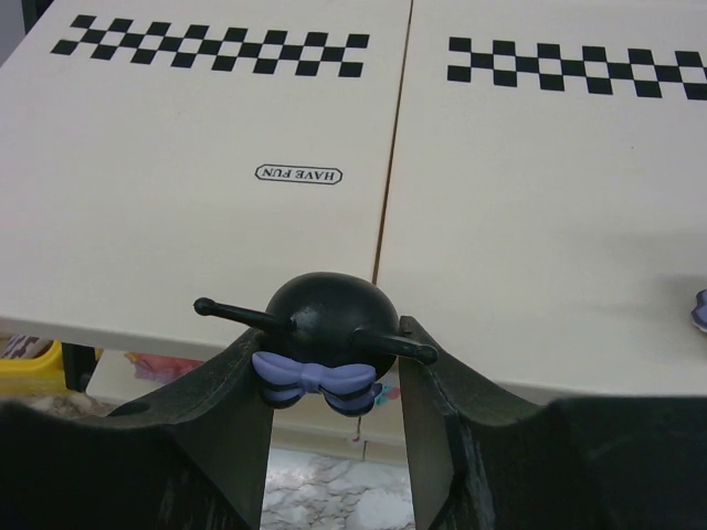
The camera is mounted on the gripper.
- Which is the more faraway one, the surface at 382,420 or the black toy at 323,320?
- The surface at 382,420 is the more distant one.
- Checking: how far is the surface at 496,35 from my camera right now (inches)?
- I'd say 9.7 inches.
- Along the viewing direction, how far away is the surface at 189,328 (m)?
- About 0.166 metres from the camera.
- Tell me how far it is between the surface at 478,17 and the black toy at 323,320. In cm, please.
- About 22.7 centimetres, straight-line.
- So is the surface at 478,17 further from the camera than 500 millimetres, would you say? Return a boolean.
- False
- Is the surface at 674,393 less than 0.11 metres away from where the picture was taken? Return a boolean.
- False
